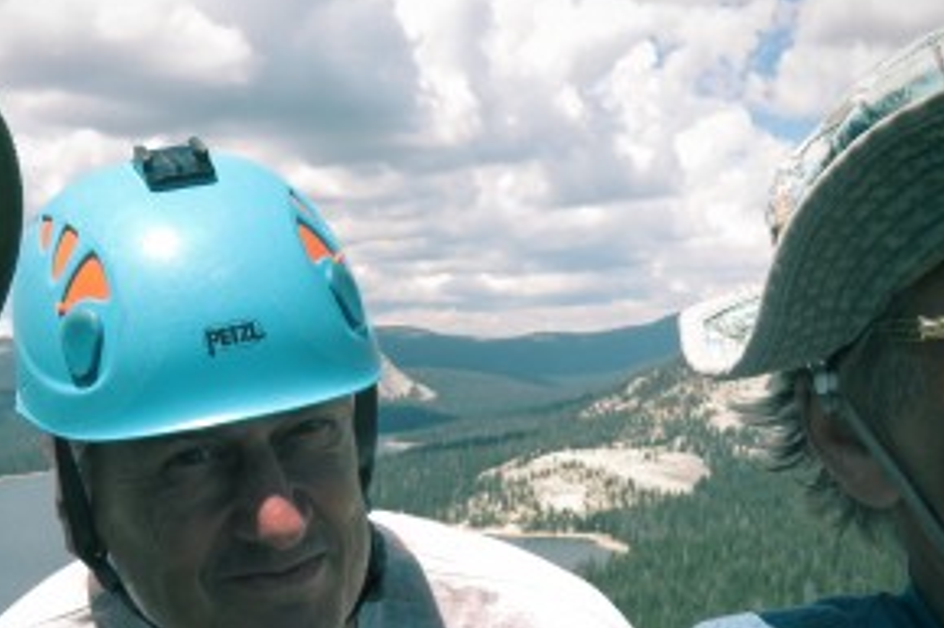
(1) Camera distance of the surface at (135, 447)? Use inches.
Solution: The depth is 25.1 in.
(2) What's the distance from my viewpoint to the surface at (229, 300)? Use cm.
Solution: It's about 64.9 cm away.
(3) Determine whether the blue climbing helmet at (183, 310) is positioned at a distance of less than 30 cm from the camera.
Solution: nope
